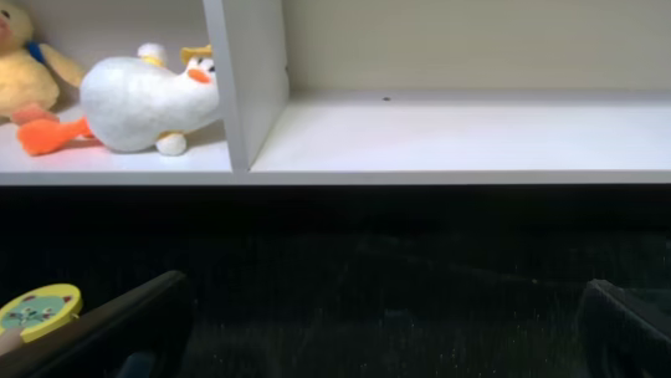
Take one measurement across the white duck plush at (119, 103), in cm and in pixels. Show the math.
Real size ≈ 7.5 cm
Opposite edges: (119, 57), (119, 151)
Size in pixels = 151 − 57 = 94 px
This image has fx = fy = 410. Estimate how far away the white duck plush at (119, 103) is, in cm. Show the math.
Depth = focal length × real size ÷ size in pixels = 410 × 7.5 ÷ 94 = 32.7 cm
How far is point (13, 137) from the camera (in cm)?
36.3
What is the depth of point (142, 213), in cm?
41.8
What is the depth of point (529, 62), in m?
0.478
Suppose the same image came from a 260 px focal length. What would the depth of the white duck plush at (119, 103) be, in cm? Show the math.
Depth = focal length × real size ÷ size in pixels = 260 × 7.5 ÷ 94 = 20.7 cm
